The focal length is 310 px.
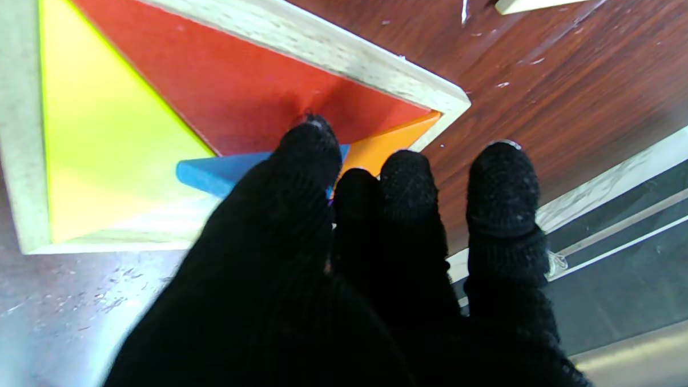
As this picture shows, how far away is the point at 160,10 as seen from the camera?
0.08 m

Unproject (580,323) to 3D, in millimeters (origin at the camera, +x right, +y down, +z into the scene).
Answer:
(296, 163, 379)

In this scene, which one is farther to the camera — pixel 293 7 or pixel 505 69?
pixel 505 69

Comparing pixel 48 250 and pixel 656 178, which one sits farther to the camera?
pixel 656 178

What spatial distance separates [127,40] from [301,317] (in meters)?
0.08

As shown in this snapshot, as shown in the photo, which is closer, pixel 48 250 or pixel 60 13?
pixel 60 13

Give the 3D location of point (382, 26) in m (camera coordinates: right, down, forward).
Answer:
(0.014, -0.061, 0.112)

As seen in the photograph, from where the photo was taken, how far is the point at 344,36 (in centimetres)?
10.7

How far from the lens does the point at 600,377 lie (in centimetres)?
36.2

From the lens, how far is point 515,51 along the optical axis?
140 mm

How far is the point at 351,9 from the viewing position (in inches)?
4.08

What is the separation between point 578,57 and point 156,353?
207mm

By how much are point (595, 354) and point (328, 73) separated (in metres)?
0.47

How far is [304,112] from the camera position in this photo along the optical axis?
4.84 inches

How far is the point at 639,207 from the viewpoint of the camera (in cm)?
33.9

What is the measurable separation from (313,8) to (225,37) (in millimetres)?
31

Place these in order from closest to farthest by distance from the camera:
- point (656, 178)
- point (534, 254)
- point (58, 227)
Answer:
point (534, 254), point (58, 227), point (656, 178)

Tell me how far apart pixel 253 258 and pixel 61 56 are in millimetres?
74

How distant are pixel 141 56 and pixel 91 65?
1.3 centimetres

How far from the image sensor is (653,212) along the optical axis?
1.081 ft

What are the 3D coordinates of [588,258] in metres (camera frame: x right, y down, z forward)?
(0.304, 0.080, 0.375)

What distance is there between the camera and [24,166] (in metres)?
0.11

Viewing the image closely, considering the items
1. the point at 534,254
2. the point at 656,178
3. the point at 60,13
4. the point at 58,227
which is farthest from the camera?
the point at 656,178
